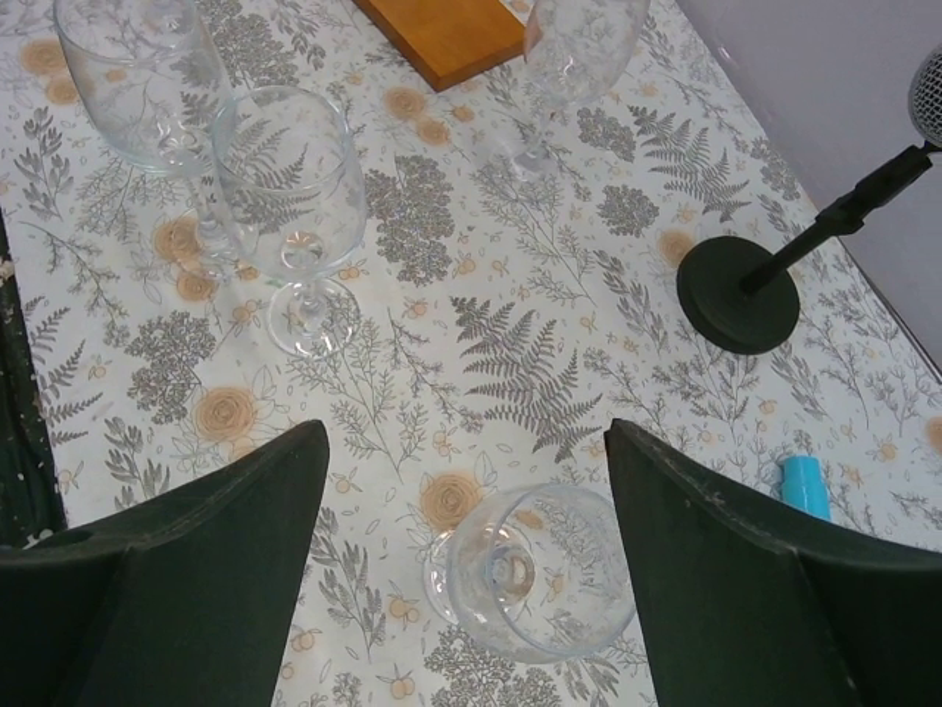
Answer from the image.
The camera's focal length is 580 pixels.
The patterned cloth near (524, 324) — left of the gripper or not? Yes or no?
No
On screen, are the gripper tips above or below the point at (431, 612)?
Above
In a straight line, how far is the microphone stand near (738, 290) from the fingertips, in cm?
About 43.8 cm
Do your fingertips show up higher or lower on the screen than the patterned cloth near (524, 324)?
Lower
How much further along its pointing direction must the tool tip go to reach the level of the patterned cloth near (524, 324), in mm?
About 247 mm
